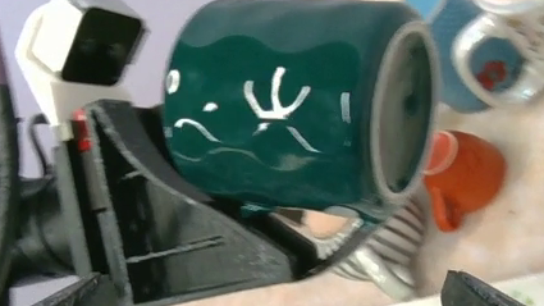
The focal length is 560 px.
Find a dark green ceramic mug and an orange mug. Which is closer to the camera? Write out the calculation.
Dark green ceramic mug: at (302, 76), depth ≈ 18.7 cm
Orange mug: at (464, 168), depth ≈ 42.6 cm
Compare the depths: 18.7 < 42.6
Closer: dark green ceramic mug
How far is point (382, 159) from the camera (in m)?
0.194
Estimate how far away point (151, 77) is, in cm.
76.7
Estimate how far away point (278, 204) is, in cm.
22.0
